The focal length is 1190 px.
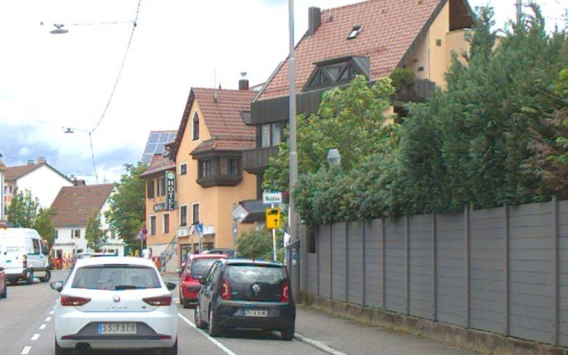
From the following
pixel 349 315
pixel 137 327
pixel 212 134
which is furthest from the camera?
pixel 212 134

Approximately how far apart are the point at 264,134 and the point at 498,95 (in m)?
53.6

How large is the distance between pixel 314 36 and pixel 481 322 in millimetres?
55257

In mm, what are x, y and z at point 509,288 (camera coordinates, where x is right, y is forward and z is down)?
(3241, 17634, 1546)

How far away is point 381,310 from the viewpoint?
2479cm

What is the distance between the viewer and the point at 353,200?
2670 centimetres

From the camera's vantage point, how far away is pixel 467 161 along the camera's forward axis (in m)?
18.6

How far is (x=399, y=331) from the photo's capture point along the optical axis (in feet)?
75.5

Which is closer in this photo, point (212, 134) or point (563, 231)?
point (563, 231)

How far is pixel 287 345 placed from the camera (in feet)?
69.2

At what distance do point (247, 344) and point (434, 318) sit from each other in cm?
335

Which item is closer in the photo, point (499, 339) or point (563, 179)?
point (563, 179)

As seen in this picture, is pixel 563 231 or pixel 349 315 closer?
pixel 563 231

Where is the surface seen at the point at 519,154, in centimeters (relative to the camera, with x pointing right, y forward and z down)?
(323, 1695, -29)

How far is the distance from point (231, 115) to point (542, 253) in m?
62.6

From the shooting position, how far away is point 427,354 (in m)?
18.4

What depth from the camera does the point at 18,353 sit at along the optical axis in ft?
59.0

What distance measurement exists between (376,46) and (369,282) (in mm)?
42356

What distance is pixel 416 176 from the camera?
68.0 ft

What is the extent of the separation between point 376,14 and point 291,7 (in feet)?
121

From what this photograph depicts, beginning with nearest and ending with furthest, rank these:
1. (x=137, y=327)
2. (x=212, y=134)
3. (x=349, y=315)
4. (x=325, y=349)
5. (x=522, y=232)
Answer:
(x=137, y=327), (x=522, y=232), (x=325, y=349), (x=349, y=315), (x=212, y=134)

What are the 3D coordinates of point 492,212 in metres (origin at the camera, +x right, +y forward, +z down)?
(3.17, 18.69, 0.53)

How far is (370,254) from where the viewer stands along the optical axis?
86.4 feet
